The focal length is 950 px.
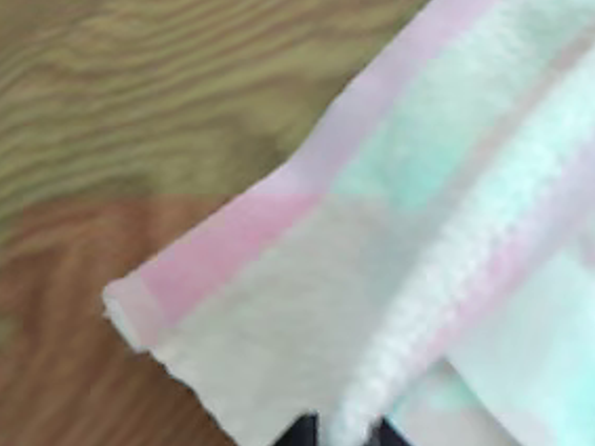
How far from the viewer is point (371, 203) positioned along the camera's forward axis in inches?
7.73

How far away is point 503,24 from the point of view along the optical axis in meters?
0.211

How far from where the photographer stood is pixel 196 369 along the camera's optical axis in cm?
18.8

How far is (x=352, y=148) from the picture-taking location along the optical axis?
0.667 feet

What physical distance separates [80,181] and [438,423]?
0.093 meters

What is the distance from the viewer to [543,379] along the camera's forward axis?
0.175 m

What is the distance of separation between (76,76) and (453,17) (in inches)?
3.37

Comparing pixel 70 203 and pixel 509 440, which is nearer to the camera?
pixel 509 440

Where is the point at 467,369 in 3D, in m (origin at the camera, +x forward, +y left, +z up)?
(0.174, -0.031, -0.027)

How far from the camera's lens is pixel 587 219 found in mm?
185

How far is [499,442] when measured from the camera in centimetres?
17.3

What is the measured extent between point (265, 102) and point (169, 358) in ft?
0.198

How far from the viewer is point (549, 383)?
175mm

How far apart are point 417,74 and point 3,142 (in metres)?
0.093

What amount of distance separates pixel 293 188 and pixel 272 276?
2.1 centimetres

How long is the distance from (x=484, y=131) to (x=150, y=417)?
9.0 cm

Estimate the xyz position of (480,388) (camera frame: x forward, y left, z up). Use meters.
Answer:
(0.173, -0.034, -0.030)

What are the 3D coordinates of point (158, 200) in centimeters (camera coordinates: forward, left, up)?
(20.4, 3.0, 0.5)

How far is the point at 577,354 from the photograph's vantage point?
0.177 m
